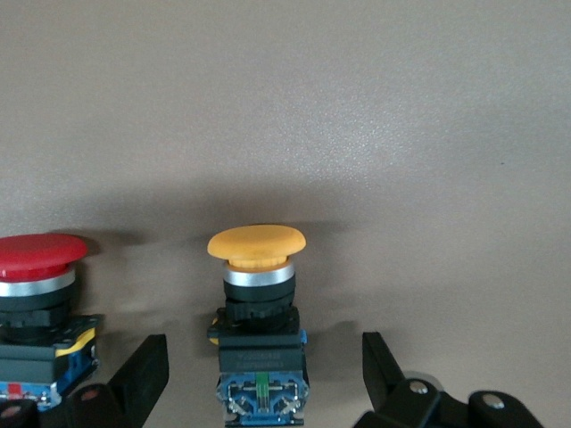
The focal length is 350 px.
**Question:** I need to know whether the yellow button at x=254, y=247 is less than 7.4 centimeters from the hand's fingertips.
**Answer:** yes

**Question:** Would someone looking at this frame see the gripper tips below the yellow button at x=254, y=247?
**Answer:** yes

